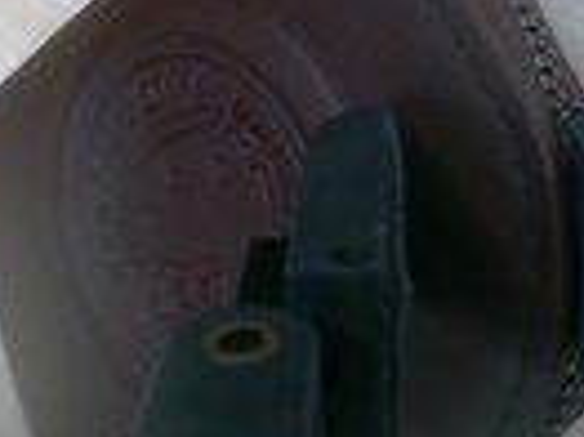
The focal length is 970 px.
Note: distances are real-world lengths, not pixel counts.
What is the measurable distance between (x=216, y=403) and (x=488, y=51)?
56 mm

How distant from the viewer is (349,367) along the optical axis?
0.078 metres

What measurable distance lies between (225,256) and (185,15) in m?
0.034

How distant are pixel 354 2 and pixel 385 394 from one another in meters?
0.056

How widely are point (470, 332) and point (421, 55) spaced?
0.106 ft

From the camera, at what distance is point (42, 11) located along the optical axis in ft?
0.609

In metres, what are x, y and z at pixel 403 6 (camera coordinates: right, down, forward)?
(0.013, -0.025, 0.111)

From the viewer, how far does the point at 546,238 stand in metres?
0.102

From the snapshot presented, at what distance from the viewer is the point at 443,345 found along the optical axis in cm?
11.5

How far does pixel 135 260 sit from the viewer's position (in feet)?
0.493

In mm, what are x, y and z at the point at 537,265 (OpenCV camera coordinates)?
(26, 5, 103)

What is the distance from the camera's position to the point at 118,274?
0.153 meters

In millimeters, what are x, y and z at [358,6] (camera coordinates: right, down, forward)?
(8, -26, 116)

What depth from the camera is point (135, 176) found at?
15.2cm

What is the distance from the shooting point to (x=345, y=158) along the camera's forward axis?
96 millimetres

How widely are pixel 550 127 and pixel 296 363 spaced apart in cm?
4.7

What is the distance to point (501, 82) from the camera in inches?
4.07
